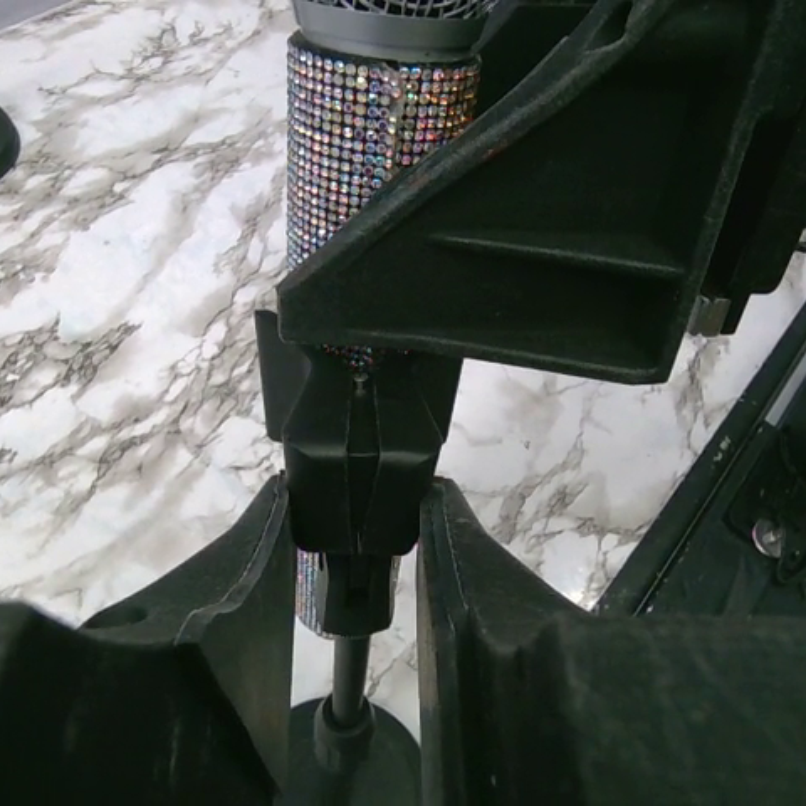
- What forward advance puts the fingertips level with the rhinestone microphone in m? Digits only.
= 0.04
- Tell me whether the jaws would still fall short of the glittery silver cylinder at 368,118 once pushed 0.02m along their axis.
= Yes
